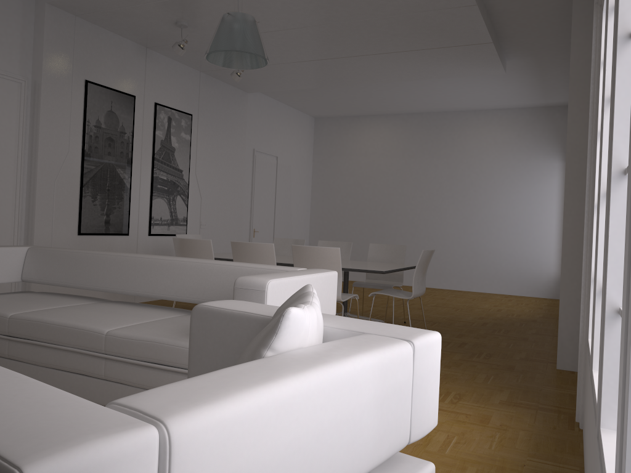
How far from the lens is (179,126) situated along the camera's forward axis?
770 cm

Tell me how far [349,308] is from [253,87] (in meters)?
4.13

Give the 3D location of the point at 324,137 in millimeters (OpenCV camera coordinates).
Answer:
(195, -1908, 11917)

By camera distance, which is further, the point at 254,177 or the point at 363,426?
the point at 254,177

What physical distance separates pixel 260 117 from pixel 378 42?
155 inches

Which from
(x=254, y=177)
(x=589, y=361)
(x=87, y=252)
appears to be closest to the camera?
(x=589, y=361)

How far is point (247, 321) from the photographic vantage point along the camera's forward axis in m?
1.59

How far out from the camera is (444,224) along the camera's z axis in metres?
10.8

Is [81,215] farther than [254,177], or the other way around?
[254,177]

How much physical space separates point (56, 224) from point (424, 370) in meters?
5.58

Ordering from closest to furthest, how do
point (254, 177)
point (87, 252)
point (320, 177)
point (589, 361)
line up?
point (589, 361), point (87, 252), point (254, 177), point (320, 177)

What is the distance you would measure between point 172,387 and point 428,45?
20.9ft

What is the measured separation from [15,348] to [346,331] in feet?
8.17

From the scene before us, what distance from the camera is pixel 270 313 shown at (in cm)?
158

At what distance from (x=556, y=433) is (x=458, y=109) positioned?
8.40 metres

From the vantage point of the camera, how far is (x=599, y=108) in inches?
121

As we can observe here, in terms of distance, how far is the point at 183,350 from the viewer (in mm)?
2574

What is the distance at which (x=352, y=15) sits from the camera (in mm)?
5698

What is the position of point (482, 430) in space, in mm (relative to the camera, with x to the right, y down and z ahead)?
(931, 1150, 3051)

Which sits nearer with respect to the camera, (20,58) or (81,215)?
(20,58)

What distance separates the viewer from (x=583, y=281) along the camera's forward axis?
3.19 m

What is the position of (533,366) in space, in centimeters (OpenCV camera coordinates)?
(185, 120, 464)

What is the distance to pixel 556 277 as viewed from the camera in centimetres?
986
